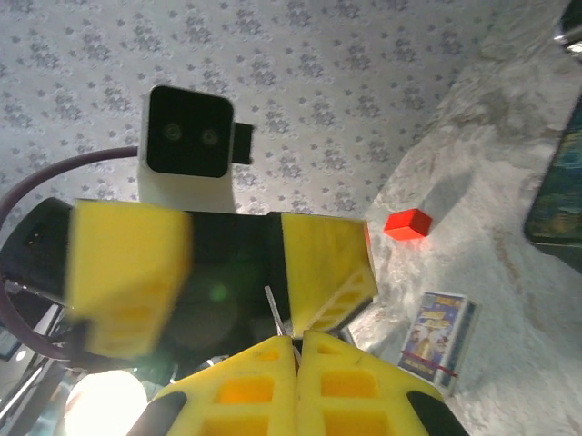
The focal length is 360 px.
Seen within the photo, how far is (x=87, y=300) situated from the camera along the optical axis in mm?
91

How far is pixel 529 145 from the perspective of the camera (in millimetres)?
377

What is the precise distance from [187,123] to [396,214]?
37.8 cm

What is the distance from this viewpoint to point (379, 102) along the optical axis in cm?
65.9

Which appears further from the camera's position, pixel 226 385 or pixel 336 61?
pixel 336 61

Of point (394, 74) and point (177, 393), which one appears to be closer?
point (177, 393)

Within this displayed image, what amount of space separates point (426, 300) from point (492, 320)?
0.07 meters

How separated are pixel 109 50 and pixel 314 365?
0.69m

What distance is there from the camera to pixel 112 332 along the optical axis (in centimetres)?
10.4

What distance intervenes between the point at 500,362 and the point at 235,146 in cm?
26.8

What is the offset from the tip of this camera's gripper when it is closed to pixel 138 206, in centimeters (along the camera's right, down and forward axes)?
(-4.2, -3.9, 0.1)

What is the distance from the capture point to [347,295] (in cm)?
13.1

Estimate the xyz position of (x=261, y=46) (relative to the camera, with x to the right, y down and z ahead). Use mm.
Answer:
(-54, -301, 618)

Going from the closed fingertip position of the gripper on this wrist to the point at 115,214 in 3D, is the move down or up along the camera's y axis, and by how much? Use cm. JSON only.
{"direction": "up", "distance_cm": 3.6}

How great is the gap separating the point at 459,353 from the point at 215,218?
26.4 centimetres

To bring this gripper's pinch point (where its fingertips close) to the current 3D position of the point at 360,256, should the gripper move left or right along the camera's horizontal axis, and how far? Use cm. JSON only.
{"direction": "right", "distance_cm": 2.2}

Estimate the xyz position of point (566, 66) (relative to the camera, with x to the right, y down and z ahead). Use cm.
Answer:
(30.3, -16.7, 38.8)

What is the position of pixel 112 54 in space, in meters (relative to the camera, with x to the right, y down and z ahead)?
(-0.308, -0.282, 0.603)

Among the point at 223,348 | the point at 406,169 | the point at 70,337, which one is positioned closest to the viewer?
the point at 70,337

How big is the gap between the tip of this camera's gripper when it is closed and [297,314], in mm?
55

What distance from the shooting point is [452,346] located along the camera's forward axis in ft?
1.03

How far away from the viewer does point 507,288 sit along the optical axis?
0.31m

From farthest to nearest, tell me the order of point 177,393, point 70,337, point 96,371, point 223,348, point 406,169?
point 406,169, point 223,348, point 96,371, point 70,337, point 177,393

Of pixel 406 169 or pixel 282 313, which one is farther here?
pixel 406 169

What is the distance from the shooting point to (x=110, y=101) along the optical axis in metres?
0.62

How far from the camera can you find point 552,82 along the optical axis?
0.40 metres

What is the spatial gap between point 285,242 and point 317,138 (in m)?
0.54
